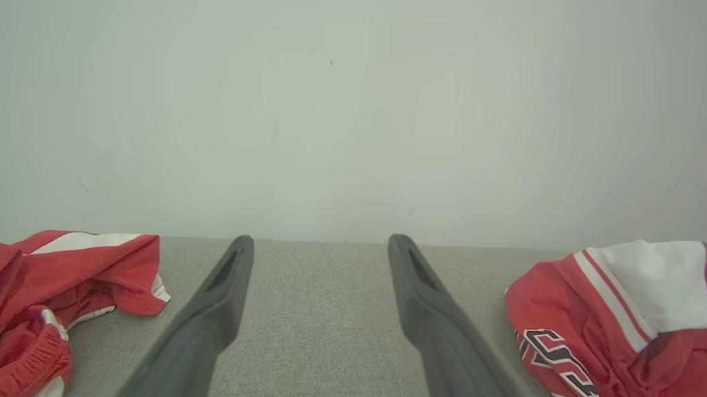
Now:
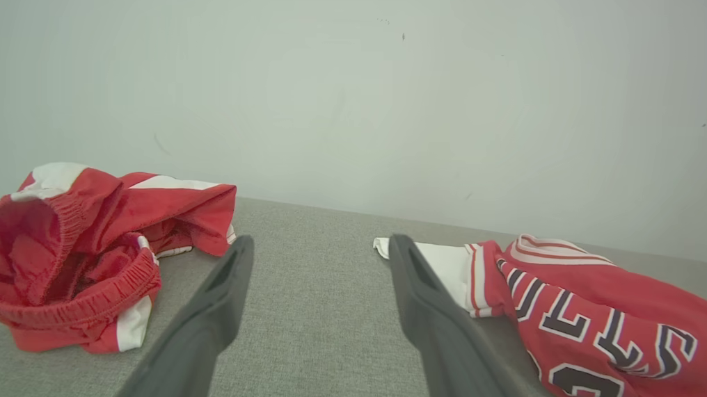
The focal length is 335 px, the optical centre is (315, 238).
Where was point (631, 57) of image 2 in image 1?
[539, 72]
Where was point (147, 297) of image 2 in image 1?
[57, 378]
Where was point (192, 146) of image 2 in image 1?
[120, 186]
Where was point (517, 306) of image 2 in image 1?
hidden
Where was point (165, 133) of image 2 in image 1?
[89, 176]
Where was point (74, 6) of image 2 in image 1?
out of view
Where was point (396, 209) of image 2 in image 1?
[341, 231]
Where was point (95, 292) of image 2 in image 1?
out of view
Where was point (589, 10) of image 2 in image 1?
[497, 32]
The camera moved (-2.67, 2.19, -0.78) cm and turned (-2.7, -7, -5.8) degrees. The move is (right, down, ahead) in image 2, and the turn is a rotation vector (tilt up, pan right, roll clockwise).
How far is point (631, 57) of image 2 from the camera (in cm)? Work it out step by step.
Match in image 1: (539, 72)
Lens distortion: too large to triangulate
Depth by eye ≈ 50.8 cm
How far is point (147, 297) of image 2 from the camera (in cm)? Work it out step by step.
Match in image 1: (57, 378)
Lens distortion: too large to triangulate
Depth by eye ≈ 24.0 cm
